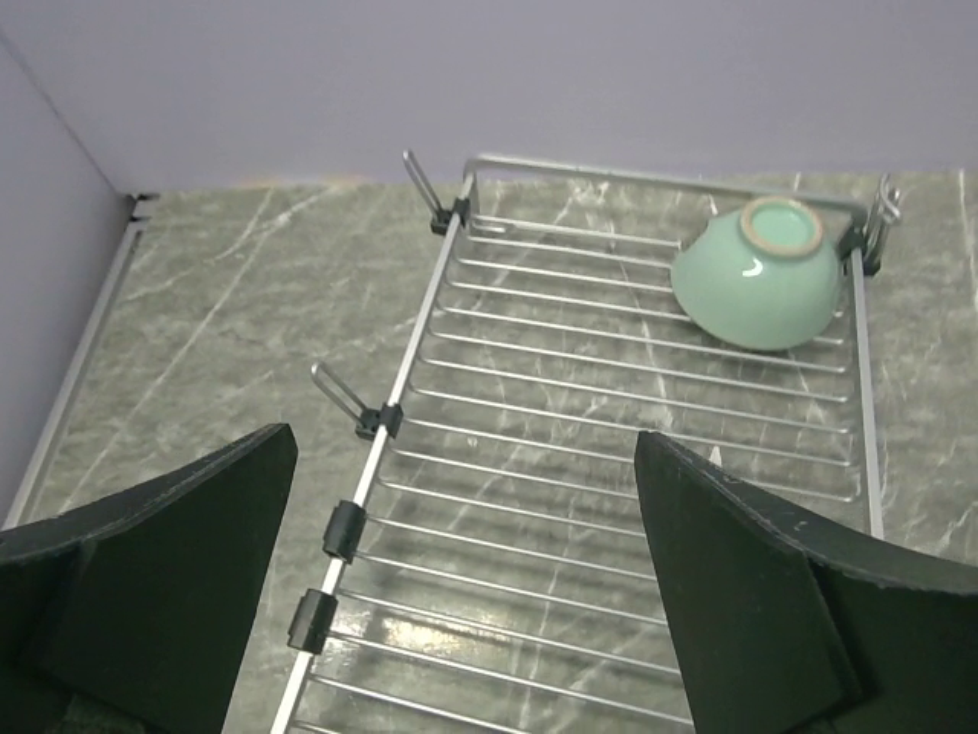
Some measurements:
side offset from the fingertips to the dish rack at (497, 600):
Right: 1.2 cm
sideways alignment to the pale green bowl at (758, 282):
Right: 18.2 cm
the pale green bowl at (758, 282) forward separation from the fingertips along the approach axis:
21.6 cm
fingers to the dish rack at (497, 600) forward along the tool axis:
5.2 cm
